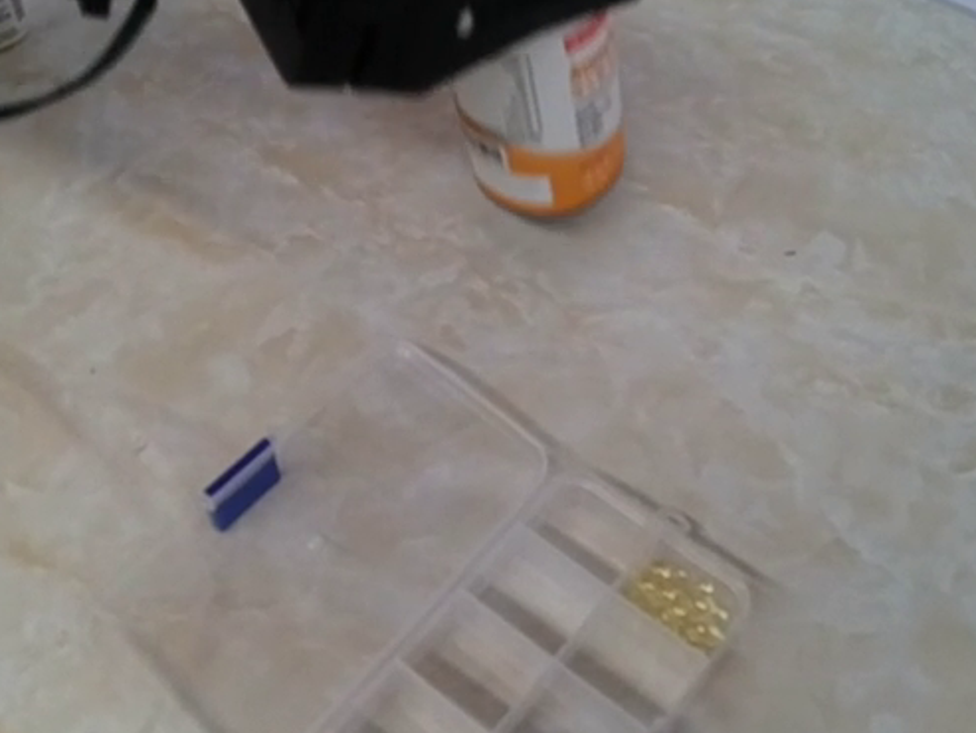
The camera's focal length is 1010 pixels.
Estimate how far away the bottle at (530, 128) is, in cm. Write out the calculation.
Real size: about 5.0 cm
Endpoints: (468, 146), (622, 103)
Apparent size = sqrt((622 - 468)^2 + (146 - 103)^2) = 160 px
Distance from the camera = focal length * real size / apparent size = 1010 * 5.0 / 160 = 31.6 cm
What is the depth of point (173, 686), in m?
0.263
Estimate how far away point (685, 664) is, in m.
0.266
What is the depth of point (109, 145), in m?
0.388
